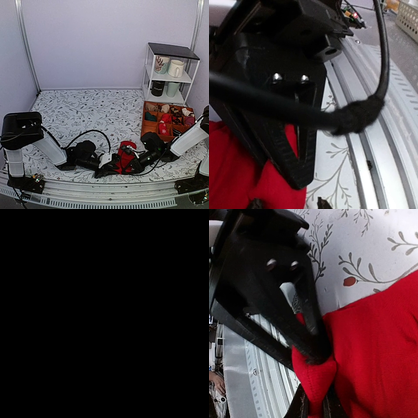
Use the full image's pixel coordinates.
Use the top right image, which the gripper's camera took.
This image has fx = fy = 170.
> Is the grooved metal rail at (392,168) right of the gripper or left of it?
right
> After going 20 millimetres forward, am I still short of the grooved metal rail at (392,168)? True or false?
true
